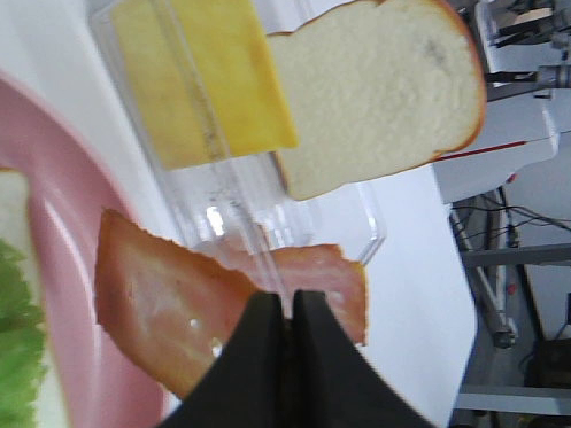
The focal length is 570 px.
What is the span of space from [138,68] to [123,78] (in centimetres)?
1.3

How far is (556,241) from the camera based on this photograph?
2.830 metres

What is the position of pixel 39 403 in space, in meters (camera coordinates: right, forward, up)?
(-0.080, 0.189, -0.061)

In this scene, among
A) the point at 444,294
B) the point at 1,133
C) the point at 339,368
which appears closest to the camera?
the point at 339,368

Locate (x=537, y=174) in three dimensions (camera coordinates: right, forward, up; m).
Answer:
(1.266, 2.871, 0.198)

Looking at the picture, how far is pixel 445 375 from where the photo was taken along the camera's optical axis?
0.574 meters

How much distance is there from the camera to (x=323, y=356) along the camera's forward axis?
3.56 inches

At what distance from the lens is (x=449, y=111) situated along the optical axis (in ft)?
1.027

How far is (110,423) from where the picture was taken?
0.222 metres

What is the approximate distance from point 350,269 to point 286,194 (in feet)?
0.494

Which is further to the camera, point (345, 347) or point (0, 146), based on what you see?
point (0, 146)

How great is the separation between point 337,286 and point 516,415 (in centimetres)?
240.8

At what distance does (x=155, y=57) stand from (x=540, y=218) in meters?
2.850

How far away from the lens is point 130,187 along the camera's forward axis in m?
0.269

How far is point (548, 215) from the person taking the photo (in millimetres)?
2915

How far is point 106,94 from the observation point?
10.39 inches

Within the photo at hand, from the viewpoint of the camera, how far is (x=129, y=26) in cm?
25.0

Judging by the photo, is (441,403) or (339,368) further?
(441,403)

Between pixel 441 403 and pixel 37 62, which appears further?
pixel 441 403

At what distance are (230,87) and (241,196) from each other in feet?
0.164

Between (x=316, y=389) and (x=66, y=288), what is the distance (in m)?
0.163

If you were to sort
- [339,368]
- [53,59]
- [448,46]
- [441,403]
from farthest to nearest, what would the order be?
[441,403] → [448,46] → [53,59] → [339,368]

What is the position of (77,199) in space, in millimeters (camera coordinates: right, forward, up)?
(-78, 214, 6)
